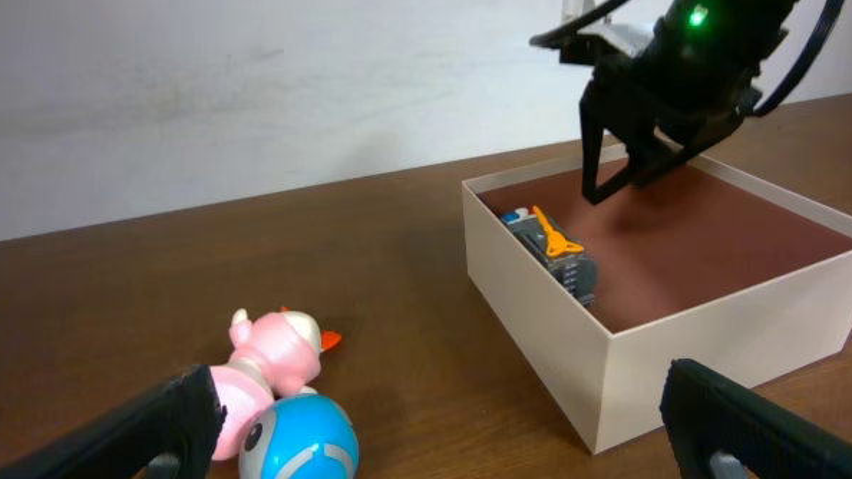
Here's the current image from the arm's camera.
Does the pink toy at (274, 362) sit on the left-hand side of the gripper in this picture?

Yes

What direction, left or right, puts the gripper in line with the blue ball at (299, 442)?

left

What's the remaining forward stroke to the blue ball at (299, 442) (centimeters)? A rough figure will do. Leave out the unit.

8

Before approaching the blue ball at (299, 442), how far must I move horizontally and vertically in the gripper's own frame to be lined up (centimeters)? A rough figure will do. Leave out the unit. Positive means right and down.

-7, 12

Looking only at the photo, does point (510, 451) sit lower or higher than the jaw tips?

Lower

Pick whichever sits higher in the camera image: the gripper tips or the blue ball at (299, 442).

The gripper tips

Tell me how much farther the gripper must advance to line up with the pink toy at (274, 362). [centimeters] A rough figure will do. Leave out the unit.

16

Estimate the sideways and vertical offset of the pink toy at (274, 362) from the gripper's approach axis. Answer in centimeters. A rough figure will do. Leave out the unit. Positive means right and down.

-11, 14

